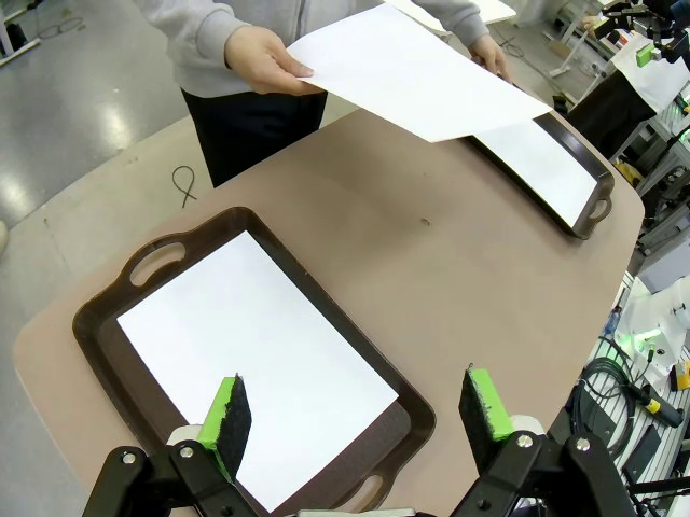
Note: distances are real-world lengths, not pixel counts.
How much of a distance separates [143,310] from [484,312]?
0.467m

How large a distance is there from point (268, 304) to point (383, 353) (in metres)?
0.158

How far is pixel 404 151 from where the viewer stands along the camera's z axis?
2.139ft

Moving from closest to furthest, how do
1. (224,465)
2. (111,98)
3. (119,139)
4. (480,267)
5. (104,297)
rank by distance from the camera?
(224,465) → (104,297) → (480,267) → (119,139) → (111,98)

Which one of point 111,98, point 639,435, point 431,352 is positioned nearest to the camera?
point 431,352

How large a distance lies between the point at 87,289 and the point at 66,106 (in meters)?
1.930

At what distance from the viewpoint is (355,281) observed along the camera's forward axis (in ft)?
1.722

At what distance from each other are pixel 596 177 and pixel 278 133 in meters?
0.710

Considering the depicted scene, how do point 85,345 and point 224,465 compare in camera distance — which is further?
point 85,345

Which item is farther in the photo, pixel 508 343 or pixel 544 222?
pixel 544 222

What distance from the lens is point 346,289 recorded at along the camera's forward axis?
51.7 centimetres

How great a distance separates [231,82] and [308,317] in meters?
0.420

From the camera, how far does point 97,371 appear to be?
14.99 inches

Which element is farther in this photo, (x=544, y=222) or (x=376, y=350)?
(x=544, y=222)

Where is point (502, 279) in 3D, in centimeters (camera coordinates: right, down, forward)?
(24.9, 2.4, 57.4)

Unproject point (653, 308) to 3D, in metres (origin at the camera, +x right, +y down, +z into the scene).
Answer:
(0.719, 0.104, 0.693)

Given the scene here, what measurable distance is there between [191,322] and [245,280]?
88 mm

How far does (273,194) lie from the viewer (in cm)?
56.1

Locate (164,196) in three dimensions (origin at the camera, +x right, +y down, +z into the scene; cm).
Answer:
(-75.9, -28.5, 151.9)

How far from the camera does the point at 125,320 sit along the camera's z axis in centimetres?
43.1

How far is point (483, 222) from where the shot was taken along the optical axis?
0.617 meters

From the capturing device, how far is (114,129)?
1626 millimetres

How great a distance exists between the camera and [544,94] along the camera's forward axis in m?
2.433
